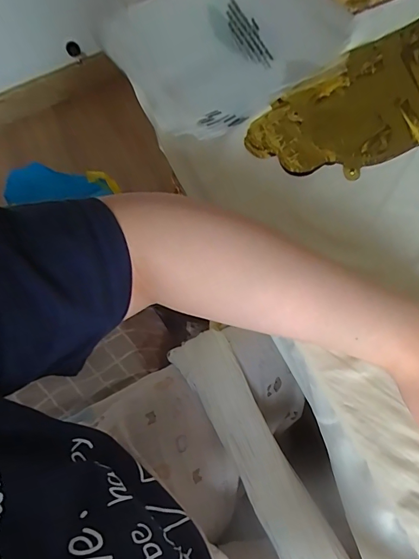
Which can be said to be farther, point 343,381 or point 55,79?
point 55,79

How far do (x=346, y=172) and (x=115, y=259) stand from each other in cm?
23.6

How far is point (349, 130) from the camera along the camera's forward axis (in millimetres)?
438

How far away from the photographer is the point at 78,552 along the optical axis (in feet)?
0.865

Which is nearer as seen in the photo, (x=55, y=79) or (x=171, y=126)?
(x=171, y=126)

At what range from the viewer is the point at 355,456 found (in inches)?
10.80

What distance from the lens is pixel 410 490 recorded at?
238mm

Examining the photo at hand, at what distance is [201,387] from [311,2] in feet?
1.560

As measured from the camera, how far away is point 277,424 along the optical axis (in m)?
0.552

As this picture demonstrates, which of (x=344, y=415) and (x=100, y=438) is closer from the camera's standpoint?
(x=344, y=415)

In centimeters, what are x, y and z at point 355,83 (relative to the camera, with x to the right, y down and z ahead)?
(16.2, -19.6, 47.0)

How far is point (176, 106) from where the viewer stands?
493mm

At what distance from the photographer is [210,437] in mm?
482

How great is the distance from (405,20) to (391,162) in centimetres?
20.9

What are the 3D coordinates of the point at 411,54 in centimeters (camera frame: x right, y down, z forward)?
(22.8, -23.5, 48.2)

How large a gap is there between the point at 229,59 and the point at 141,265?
0.986 ft

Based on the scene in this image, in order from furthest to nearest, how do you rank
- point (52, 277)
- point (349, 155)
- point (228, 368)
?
point (228, 368), point (349, 155), point (52, 277)

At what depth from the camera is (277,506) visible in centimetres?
41.2

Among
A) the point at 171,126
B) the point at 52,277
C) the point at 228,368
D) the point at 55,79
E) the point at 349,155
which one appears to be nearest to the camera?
the point at 52,277

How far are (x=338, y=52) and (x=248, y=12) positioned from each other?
0.413 feet

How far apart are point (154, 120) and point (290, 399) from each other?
1.224ft

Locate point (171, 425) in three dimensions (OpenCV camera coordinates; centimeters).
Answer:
(-4.9, 19.1, 49.2)

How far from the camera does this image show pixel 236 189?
0.414 metres
